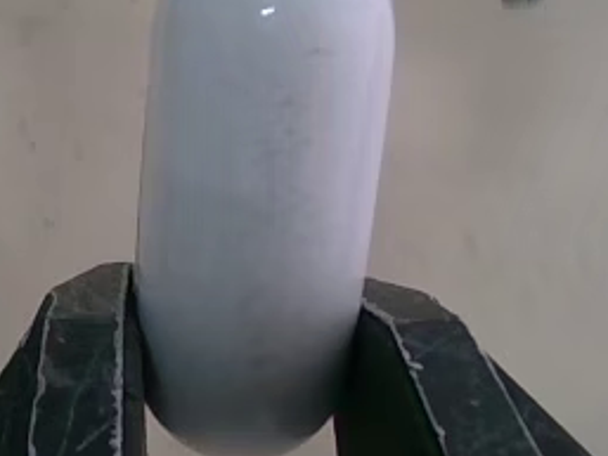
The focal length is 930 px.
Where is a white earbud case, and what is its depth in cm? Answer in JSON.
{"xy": [263, 166], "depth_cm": 7.6}
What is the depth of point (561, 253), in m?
0.157
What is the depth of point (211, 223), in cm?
7.8
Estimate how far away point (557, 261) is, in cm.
15.6
